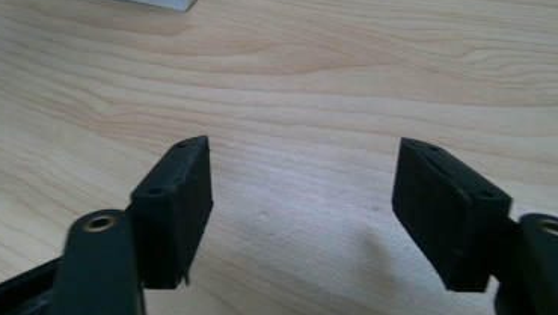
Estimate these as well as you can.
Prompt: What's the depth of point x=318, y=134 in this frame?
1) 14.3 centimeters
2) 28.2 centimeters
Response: 1

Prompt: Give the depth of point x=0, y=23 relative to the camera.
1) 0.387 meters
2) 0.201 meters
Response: 2

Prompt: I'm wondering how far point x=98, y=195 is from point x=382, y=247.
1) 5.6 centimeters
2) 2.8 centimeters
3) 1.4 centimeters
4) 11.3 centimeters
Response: 4

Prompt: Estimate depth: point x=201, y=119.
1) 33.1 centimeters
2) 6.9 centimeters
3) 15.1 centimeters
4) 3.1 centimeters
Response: 3

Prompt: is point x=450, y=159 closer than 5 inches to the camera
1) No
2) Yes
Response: 2

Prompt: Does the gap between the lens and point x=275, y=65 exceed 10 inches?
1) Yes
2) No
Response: 2

